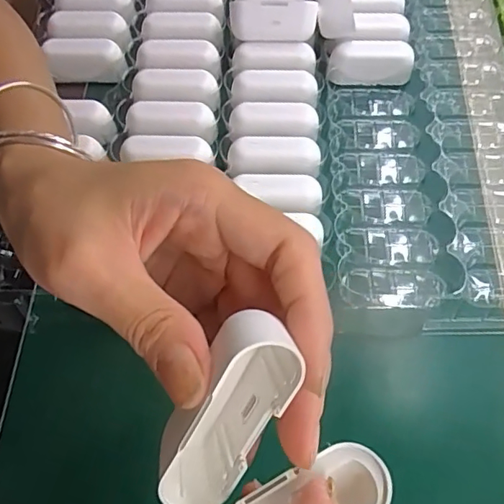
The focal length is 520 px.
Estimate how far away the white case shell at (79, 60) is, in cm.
40.4
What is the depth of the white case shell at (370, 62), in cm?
40.0
